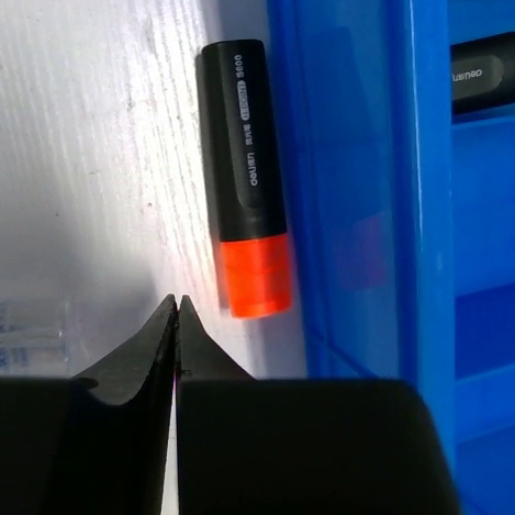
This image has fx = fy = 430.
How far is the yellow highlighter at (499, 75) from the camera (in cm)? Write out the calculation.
Real size ≈ 2.7 cm
Endpoints: (493, 36), (505, 105)
Size in pixels = sqrt((505 - 493)^2 + (105 - 36)^2) = 70 px
Depth = focal length * real size / size in pixels = 430 * 2.7 / 70 = 16.6 cm
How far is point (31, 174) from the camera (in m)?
0.159
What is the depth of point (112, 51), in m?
0.156
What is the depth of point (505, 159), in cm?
19.2
